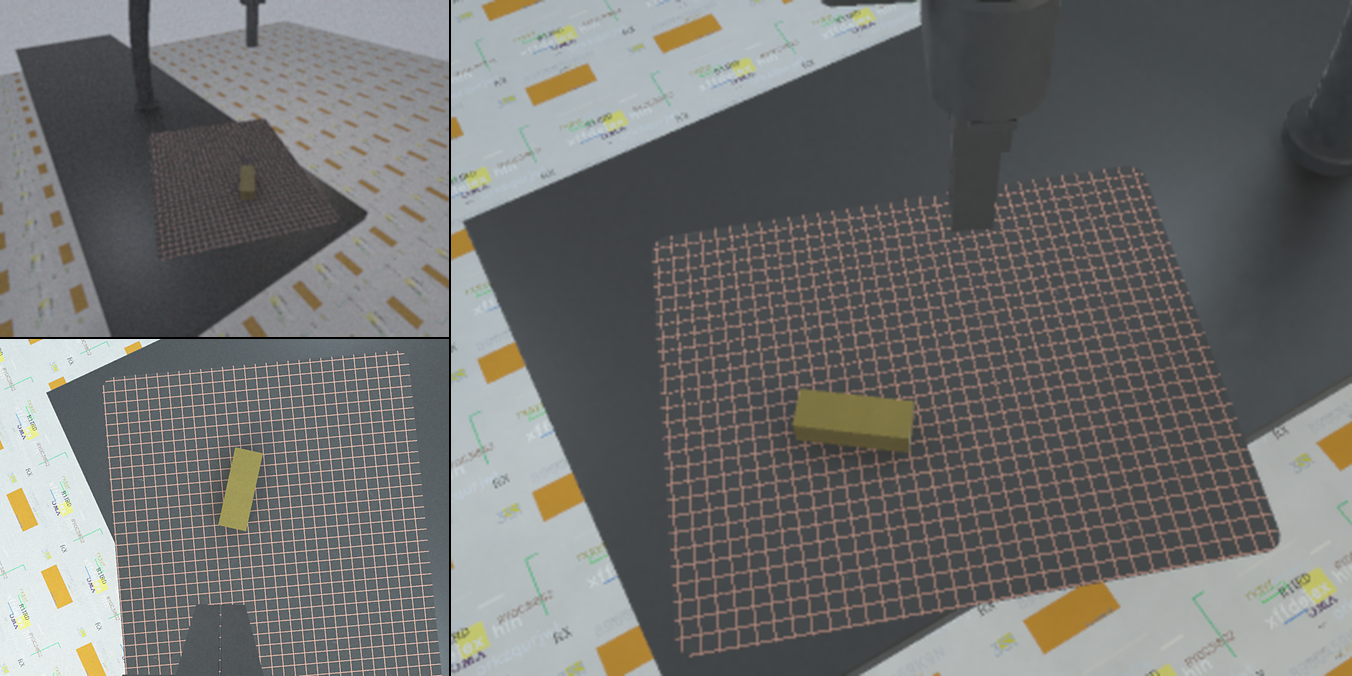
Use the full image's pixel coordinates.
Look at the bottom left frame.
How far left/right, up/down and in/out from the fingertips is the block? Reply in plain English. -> 2.2 cm to the right, 7.9 cm up and 27.3 cm forward to get there.
